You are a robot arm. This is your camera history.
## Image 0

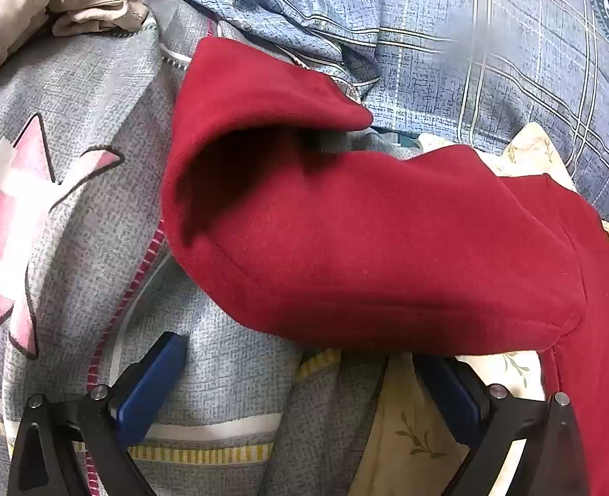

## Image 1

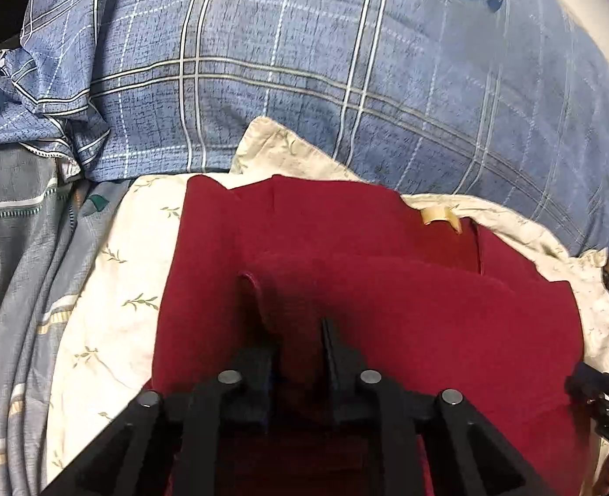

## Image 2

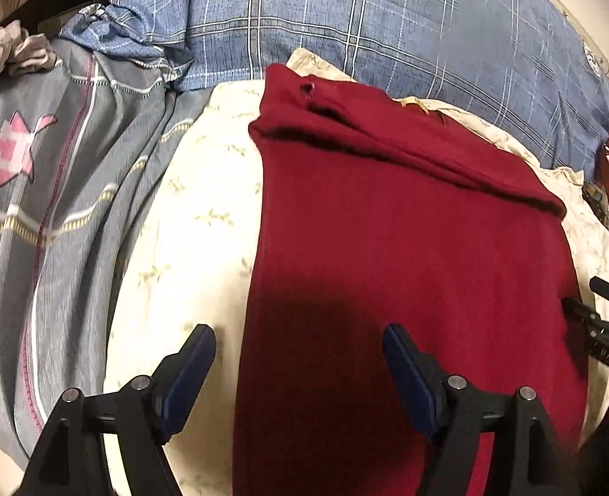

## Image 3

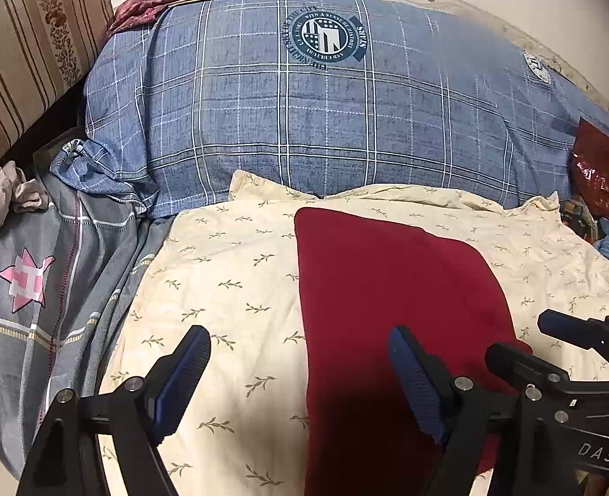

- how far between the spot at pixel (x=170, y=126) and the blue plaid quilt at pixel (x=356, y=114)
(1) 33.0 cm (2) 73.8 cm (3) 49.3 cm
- (1)
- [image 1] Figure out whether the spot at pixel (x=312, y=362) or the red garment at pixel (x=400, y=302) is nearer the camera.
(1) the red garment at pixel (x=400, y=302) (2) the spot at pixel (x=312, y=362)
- (2)
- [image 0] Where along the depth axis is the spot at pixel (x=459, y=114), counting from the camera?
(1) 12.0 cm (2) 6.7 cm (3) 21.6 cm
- (3)
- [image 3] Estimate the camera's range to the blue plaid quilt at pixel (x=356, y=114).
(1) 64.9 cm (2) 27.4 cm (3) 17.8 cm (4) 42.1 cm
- (4)
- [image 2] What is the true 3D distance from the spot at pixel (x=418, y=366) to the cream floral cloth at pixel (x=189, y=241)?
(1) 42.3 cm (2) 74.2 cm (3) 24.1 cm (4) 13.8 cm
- (4)
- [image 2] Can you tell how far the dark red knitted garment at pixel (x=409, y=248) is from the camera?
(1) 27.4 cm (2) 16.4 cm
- (2)
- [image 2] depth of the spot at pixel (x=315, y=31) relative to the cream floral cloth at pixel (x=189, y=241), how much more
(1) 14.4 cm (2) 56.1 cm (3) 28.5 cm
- (1)
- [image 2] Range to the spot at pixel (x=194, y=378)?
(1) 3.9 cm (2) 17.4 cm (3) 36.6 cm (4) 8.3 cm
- (4)
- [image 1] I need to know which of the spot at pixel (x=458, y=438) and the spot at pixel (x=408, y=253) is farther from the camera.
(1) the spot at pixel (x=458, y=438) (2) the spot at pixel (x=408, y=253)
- (2)
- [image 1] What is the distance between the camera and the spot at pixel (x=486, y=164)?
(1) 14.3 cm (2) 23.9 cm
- (2)
